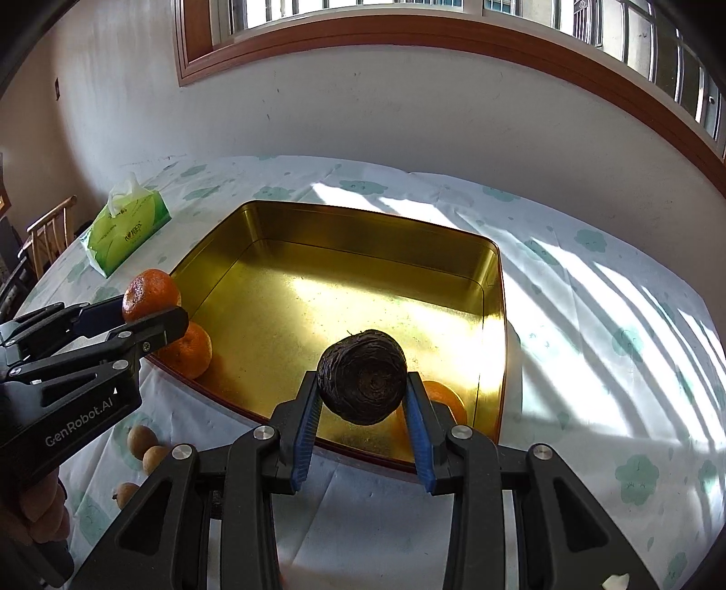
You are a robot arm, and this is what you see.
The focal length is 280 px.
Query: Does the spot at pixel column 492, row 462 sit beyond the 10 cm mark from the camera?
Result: no
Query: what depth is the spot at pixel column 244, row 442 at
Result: 7.0 cm
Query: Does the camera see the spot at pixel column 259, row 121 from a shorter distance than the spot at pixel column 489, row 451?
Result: no
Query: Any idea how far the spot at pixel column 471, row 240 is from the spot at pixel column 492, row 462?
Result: 18.3 cm
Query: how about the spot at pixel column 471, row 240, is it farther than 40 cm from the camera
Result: no
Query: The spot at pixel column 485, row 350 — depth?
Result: 18.4 cm
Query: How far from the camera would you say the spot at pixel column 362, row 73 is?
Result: 39.5 cm
